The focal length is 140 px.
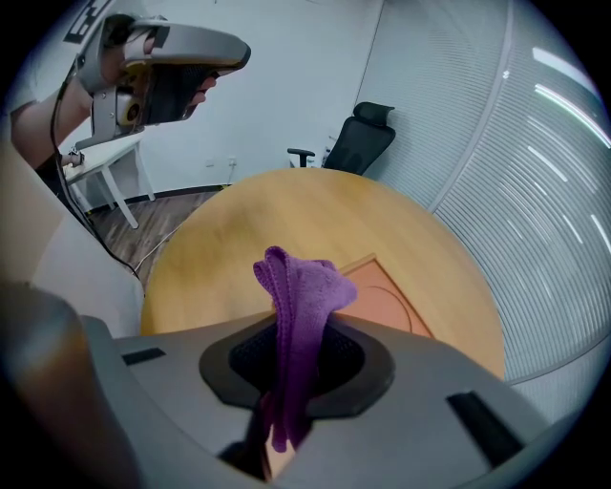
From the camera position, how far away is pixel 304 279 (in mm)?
84

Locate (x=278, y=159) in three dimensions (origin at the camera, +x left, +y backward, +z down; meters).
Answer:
(0.315, -1.567, -0.972)

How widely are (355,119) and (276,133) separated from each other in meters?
0.832

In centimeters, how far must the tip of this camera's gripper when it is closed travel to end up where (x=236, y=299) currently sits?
12.1

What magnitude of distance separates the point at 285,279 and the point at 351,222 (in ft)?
1.041

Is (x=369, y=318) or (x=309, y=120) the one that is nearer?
(x=369, y=318)

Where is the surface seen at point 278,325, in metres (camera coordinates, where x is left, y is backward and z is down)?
(0.014, -0.070, 0.045)

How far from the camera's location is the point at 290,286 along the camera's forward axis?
3.19 inches

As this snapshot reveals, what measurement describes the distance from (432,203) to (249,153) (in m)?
1.736

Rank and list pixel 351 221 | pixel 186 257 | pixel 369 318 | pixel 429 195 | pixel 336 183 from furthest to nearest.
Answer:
pixel 429 195 > pixel 336 183 > pixel 351 221 > pixel 186 257 > pixel 369 318

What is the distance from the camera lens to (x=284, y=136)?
1.361 m

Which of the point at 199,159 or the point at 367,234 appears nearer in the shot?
the point at 367,234

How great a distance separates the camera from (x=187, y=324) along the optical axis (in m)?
0.143

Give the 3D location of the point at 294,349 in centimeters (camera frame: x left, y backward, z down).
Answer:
(0.5, -6.7, 5.8)

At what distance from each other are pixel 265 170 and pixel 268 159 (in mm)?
149

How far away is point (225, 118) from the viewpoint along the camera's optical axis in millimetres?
1053

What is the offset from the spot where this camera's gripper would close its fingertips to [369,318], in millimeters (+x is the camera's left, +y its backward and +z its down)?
(-77, -30, 30)

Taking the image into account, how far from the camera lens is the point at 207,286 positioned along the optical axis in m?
0.185

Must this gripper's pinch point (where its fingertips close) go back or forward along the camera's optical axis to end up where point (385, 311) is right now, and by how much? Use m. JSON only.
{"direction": "forward", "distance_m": 0.037}

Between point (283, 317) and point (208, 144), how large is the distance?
184.0 cm

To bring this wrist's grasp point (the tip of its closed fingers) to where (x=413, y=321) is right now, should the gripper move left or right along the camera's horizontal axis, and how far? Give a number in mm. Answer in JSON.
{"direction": "right", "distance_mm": 140}

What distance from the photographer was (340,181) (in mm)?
533

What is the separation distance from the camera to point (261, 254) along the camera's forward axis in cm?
24.3

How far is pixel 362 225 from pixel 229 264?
318mm

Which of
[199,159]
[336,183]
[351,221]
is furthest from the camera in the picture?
[199,159]

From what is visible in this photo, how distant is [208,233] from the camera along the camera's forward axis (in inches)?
9.75

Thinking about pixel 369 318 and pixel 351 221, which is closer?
pixel 369 318
